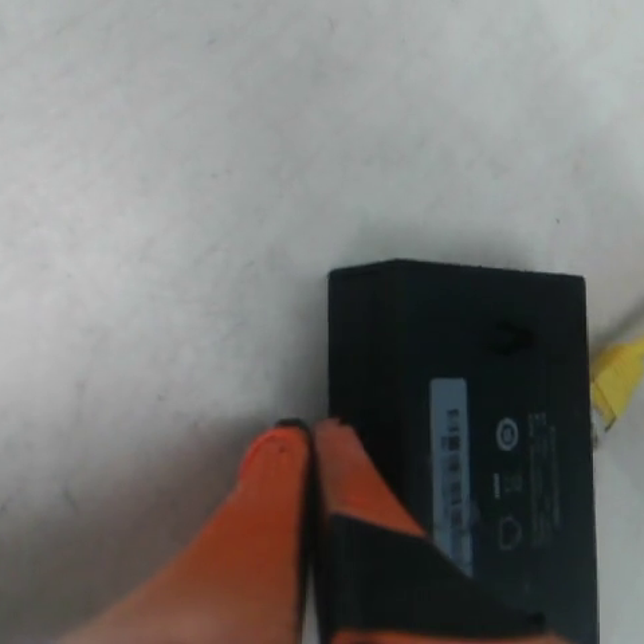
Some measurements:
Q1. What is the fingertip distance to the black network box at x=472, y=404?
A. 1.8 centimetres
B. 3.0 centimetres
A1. B

